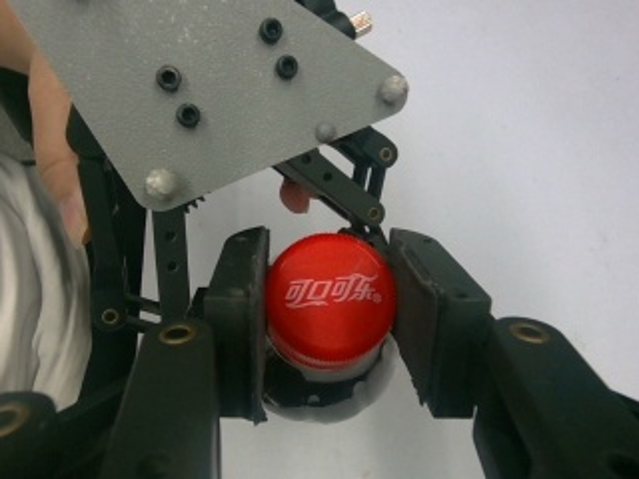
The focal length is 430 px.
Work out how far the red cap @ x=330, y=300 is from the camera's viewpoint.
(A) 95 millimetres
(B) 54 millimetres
(A)
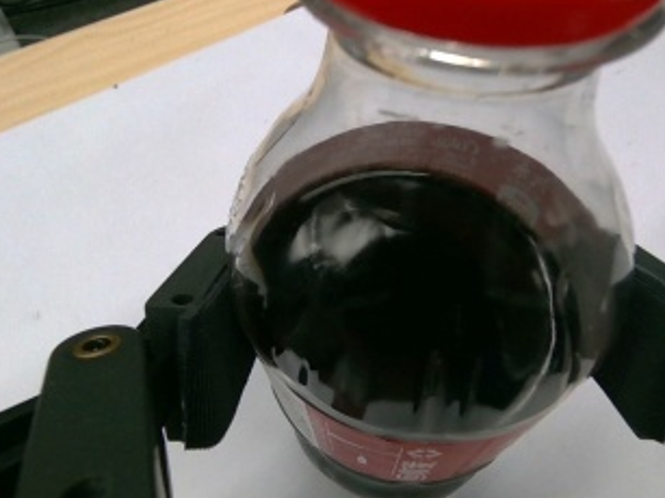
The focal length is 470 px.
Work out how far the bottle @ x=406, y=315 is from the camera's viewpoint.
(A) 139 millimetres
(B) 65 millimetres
(B)
